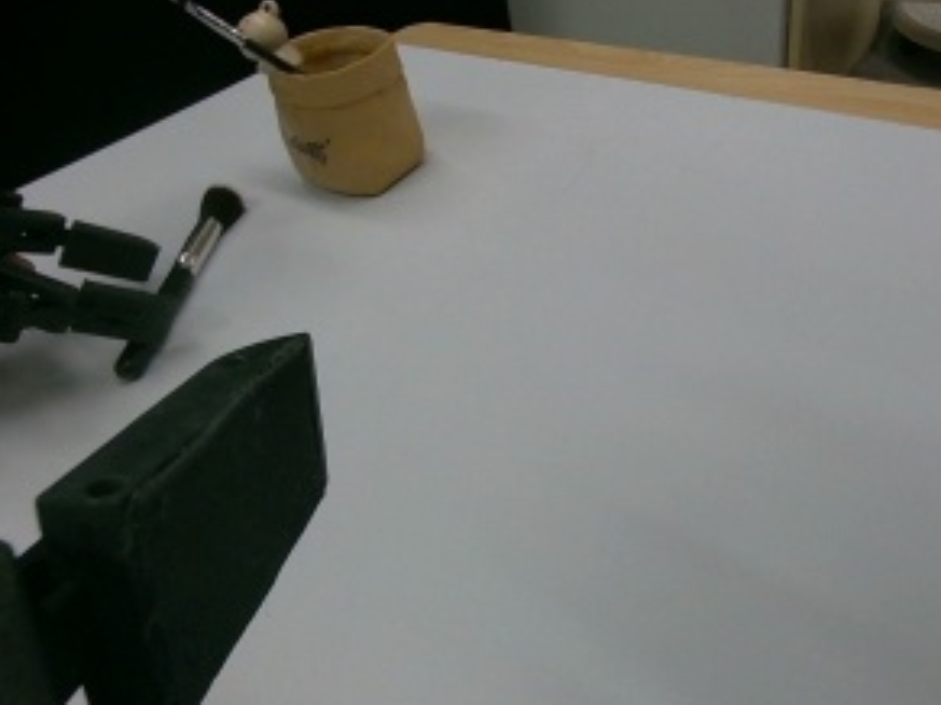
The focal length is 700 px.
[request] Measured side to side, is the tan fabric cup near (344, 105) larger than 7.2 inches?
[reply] no
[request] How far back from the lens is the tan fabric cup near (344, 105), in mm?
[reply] 380 millimetres
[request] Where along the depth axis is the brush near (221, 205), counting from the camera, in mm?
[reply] 411 millimetres
